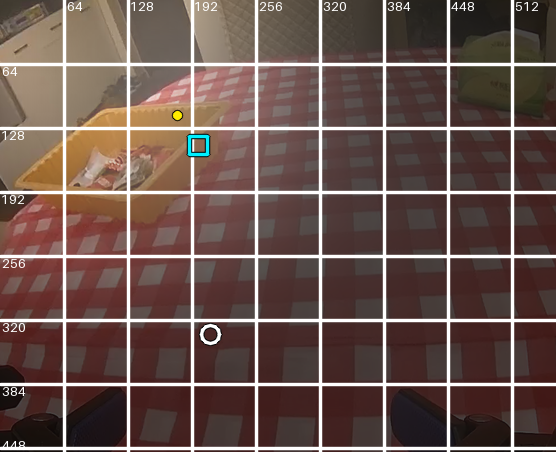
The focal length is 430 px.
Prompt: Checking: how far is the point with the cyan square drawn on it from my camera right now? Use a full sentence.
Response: Along the camera's viewing axis, the point with the cyan square drawn on it is 52.8 centimeters out.

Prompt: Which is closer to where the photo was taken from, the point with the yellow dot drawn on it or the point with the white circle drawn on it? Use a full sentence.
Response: Looking at the point with the yellow dot drawn on it and the point with the white circle drawn on it, what sits nearer the lens is the point with the white circle drawn on it.

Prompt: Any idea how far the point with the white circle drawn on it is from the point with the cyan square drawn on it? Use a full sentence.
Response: Measured in 3D, the distance from the point with the white circle drawn on it to the point with the cyan square drawn on it is 26.5 centimeters.

